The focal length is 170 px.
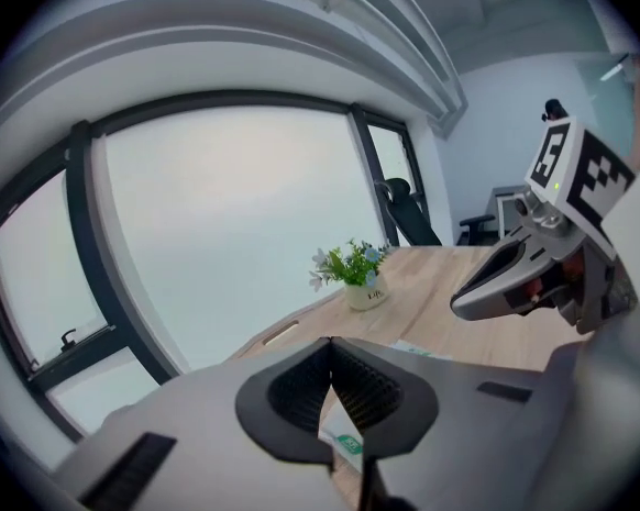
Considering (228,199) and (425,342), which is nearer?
(425,342)

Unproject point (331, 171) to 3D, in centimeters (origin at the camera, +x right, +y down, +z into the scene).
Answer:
(7.2, -54.8, 101.7)

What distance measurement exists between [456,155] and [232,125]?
9.596 ft

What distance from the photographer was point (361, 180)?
1185mm

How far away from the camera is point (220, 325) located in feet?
2.23

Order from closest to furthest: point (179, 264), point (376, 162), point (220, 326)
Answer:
point (179, 264), point (220, 326), point (376, 162)

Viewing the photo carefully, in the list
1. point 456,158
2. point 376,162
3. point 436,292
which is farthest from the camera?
point 456,158

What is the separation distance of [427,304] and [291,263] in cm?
67.4

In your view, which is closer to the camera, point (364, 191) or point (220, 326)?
point (220, 326)

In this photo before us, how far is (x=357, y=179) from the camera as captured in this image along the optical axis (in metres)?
1.16

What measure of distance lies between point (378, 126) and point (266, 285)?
5.325ft

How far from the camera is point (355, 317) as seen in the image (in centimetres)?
41.7

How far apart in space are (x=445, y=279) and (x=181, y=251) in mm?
970

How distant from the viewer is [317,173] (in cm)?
95.3

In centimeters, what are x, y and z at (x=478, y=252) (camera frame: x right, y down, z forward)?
(58.5, -1.5, 46.4)

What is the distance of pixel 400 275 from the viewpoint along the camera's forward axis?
53.6 cm

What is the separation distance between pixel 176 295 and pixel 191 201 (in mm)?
401

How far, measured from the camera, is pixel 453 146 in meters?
1.83

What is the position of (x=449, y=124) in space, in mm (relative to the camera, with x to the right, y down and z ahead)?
(1942, -2028, 1725)

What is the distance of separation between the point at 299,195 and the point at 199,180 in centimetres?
50.3

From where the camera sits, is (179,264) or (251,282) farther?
(251,282)

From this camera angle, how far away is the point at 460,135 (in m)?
1.69

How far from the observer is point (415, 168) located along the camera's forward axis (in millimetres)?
1625
